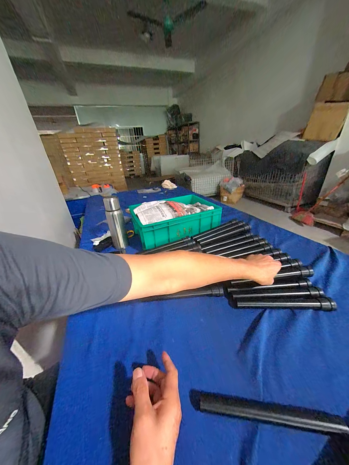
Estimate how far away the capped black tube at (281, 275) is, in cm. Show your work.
Edges: (228, 287), (312, 269)
Real span ≈ 26.4 cm
Span in pixels = √((312 - 228)² + (287 - 269)²) = 86 px
Focal length ≈ 160 px
Distance from the camera = focal length × real span / span in pixels = 160 × 26.4 / 86 = 49.1 cm
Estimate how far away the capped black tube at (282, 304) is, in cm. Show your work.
Edges: (229, 303), (336, 303)
Real span ≈ 29.3 cm
Span in pixels = 336 - 229 = 107 px
Distance from the camera = focal length × real span / span in pixels = 160 × 29.3 / 107 = 43.8 cm
